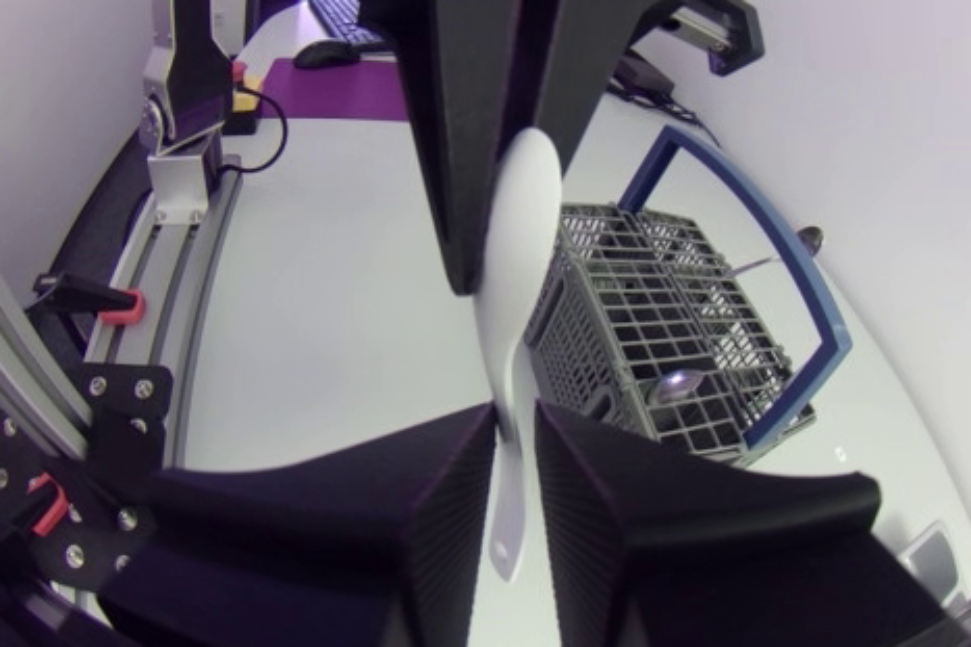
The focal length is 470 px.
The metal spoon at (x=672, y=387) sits 9.8 in from the camera.
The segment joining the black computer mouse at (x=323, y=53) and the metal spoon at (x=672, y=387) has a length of 30.1 in.
